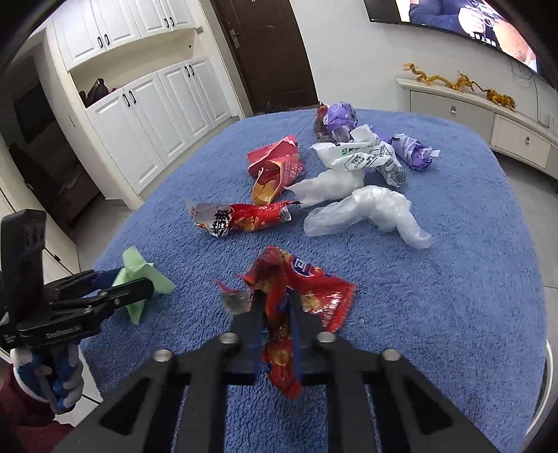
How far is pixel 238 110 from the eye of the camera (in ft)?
6.783

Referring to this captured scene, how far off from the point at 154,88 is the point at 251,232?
188.3 centimetres

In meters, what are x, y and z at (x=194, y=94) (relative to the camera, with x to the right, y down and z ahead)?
(-0.786, -1.425, 1.599)

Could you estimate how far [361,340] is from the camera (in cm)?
11.6

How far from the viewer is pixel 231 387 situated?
115 millimetres

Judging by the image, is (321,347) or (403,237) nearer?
(321,347)

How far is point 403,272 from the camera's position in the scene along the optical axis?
137 millimetres

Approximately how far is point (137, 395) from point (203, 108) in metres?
2.306

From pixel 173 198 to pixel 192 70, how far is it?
208.1cm

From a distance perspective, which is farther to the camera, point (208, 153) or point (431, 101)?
point (431, 101)

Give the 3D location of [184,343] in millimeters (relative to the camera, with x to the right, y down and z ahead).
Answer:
(-72, 80, 145)

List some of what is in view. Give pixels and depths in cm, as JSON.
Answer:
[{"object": "red snack bag", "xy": [329, 293], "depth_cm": 13.3}]

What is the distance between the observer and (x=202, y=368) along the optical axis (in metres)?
0.060

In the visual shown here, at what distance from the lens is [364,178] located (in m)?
0.207

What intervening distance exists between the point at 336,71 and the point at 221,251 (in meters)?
1.567

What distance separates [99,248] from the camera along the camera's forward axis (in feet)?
4.361

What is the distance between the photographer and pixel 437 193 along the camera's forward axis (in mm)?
171

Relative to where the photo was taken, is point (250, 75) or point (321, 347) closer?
point (321, 347)
